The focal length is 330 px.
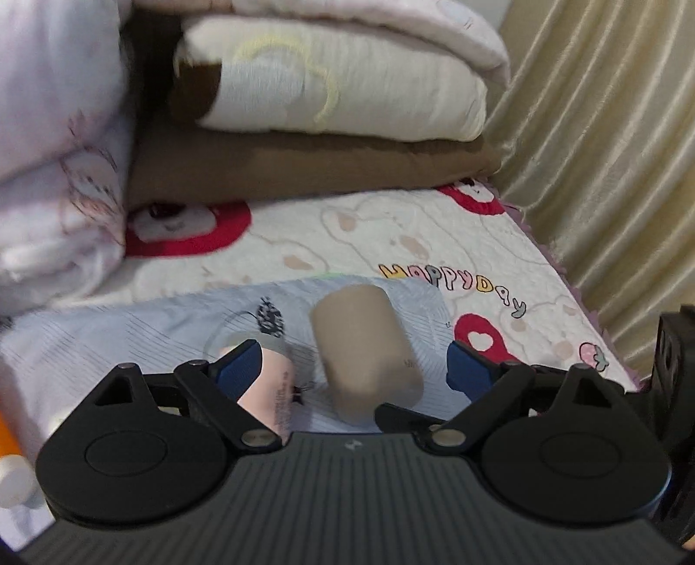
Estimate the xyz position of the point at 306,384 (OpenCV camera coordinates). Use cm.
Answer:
(-4.1, 10.6, 27.7)

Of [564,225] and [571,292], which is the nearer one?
[571,292]

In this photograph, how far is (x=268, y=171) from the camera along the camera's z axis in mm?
399

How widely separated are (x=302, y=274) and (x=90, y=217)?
0.825ft

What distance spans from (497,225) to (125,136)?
648 mm

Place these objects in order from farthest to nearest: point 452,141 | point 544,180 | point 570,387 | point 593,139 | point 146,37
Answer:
point 544,180
point 593,139
point 452,141
point 146,37
point 570,387

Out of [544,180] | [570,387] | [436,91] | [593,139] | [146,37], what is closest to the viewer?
[570,387]

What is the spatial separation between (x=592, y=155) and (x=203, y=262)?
0.95 metres

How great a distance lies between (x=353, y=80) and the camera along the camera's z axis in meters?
0.35

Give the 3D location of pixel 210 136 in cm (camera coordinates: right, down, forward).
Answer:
(-17.2, -16.0, 34.7)

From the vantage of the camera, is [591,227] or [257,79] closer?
[257,79]

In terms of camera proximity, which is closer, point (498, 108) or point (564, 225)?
point (564, 225)

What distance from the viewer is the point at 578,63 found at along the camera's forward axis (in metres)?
0.63

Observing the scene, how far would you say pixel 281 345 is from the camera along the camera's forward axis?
239 millimetres

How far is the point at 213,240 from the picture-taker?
0.38m

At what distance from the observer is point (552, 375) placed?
0.08 m

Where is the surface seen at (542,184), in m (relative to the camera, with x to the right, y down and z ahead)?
(0.605, -0.260, 0.873)

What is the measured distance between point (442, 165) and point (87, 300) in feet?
1.87

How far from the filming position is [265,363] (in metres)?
0.22

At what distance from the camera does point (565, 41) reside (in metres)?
0.64

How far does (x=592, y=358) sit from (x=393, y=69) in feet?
1.83

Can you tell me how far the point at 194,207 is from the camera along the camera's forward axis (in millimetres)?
410

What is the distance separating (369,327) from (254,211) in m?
0.26
